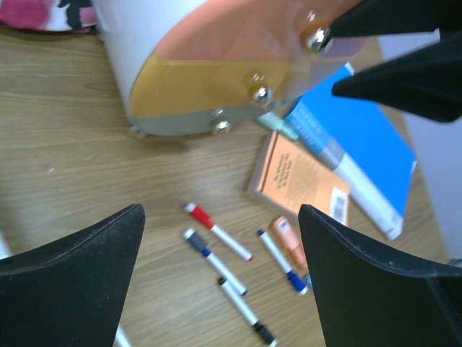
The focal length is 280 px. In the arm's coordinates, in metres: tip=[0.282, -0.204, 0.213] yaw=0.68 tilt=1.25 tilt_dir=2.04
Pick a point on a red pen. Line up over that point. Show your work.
Red pen: pixel (196, 211)
Where the gripper would land: (132, 242)
Offset right in the image ≈ 0.067 m
Offset up in the image ≈ 0.038 m
Image right, in the arm's axes = (cos(yaw), sin(yaw)) = (cos(0.68), sin(0.68)) = (0.778, 0.629)
Image up, in the arm's axes = (-sin(yaw), cos(yaw)) = (-0.629, 0.778)
Move = offset right × image right + offset up × image up = 0.067 × (0.778, 0.629) + 0.038 × (-0.629, 0.778) = (0.028, 0.072) m
Goal = tip + move = (0.282, -0.204) + (0.028, 0.072) = (0.310, -0.132) m
Distance to move = √(0.028² + 0.072²) = 0.077 m
Lined up to begin with (within 0.02 m)? 0.077 ≥ 0.02, so no
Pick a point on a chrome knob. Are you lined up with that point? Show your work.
Chrome knob: pixel (320, 41)
Where the gripper would land: (132, 242)
Offset right in the image ≈ 0.062 m
Offset up in the image ≈ 0.123 m
Image right, in the arm's axes = (cos(yaw), sin(yaw)) = (cos(0.68), sin(0.68)) = (0.778, 0.629)
Image up, in the arm's axes = (-sin(yaw), cos(yaw)) = (-0.629, 0.778)
Move = offset right × image right + offset up × image up = 0.062 × (0.778, 0.629) + 0.123 × (-0.629, 0.778) = (-0.029, 0.135) m
Goal = tip + move = (0.282, -0.204) + (-0.029, 0.135) = (0.253, -0.069) m
Distance to move = √((-0.029)² + 0.135²) = 0.138 m
Lined up (within 0.02 m)? 0.138 ≥ 0.02, so no
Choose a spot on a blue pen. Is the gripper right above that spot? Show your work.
Blue pen: pixel (296, 281)
Where the gripper would land: (132, 242)
Offset right in the image ≈ 0.224 m
Offset up in the image ≈ -0.045 m
Image right, in the arm's axes = (cos(yaw), sin(yaw)) = (cos(0.68), sin(0.68)) = (0.778, 0.629)
Image up, in the arm's axes = (-sin(yaw), cos(yaw)) = (-0.629, 0.778)
Move = offset right × image right + offset up × image up = 0.224 × (0.778, 0.629) + (-0.045) × (-0.629, 0.778) = (0.203, 0.106) m
Goal = tip + move = (0.282, -0.204) + (0.203, 0.106) = (0.485, -0.098) m
Distance to move = √(0.203² + 0.106²) = 0.229 m
Lined up (within 0.02 m)? 0.229 ≥ 0.02, so no
